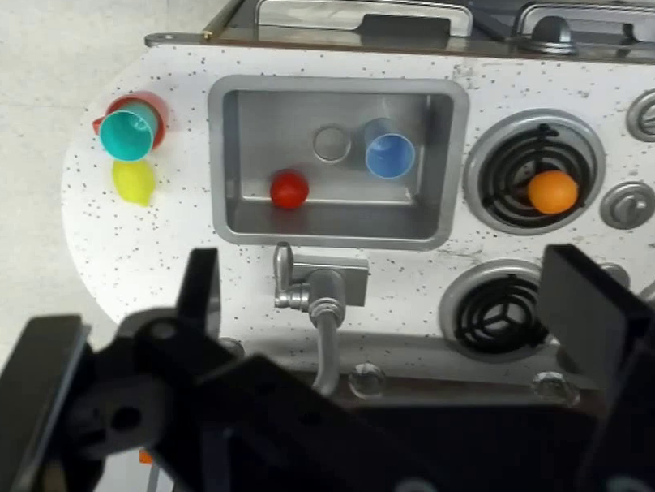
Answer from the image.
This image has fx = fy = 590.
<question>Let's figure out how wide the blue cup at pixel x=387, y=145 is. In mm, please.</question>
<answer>47mm</answer>
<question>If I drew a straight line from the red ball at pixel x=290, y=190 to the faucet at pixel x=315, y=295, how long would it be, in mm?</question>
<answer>129mm</answer>
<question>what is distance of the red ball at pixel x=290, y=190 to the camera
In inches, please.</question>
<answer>25.5in</answer>
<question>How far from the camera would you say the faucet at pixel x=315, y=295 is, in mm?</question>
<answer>573mm</answer>
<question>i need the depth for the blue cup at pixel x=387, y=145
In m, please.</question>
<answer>0.583m</answer>
